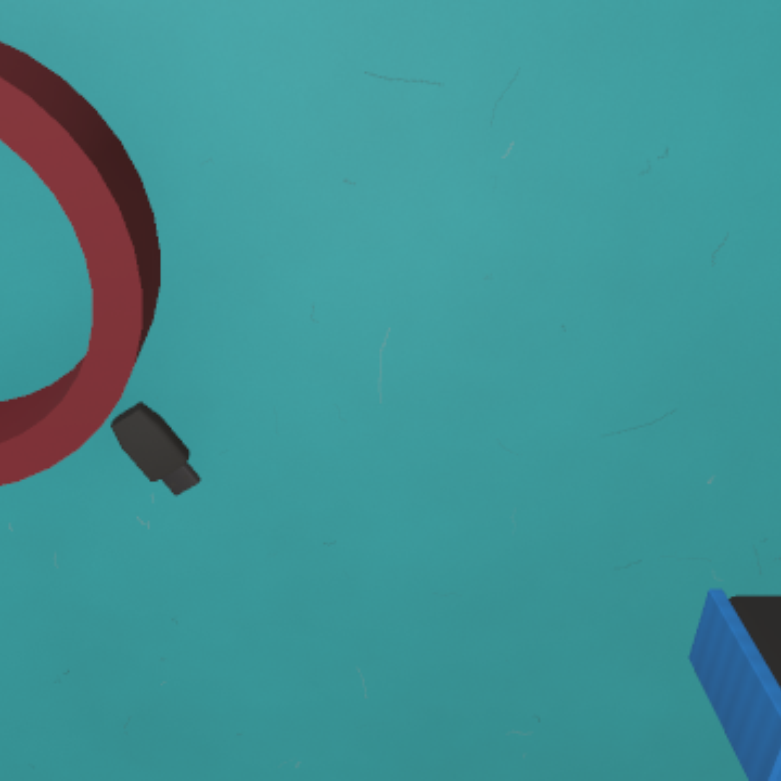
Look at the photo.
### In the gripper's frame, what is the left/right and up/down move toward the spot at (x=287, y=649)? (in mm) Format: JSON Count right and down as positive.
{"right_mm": -6, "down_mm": 102}

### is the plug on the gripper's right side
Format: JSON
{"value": false}

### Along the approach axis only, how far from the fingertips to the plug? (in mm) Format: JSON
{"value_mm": 90}

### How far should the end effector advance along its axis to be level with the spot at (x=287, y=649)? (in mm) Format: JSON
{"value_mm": 94}

